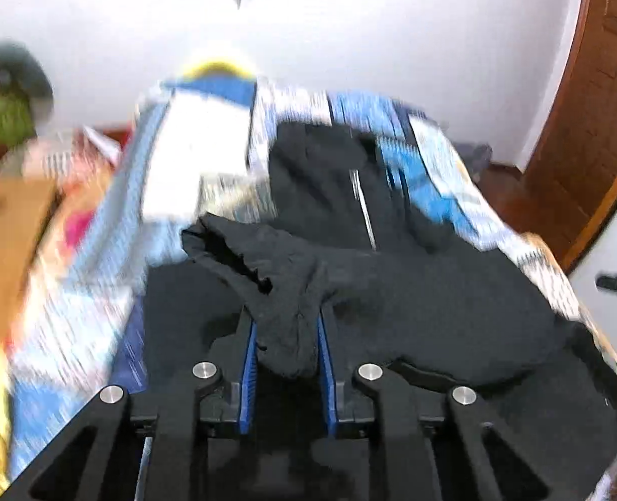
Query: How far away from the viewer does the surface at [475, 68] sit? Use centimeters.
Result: Around 131.7 centimetres.
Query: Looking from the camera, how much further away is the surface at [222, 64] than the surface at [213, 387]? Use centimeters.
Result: By about 106.7 centimetres.
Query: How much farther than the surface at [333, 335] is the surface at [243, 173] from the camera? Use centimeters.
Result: The gap is 39.9 centimetres.
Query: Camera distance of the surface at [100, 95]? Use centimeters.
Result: 107.4 centimetres or so.
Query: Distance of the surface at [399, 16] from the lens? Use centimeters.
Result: About 108.6 centimetres.
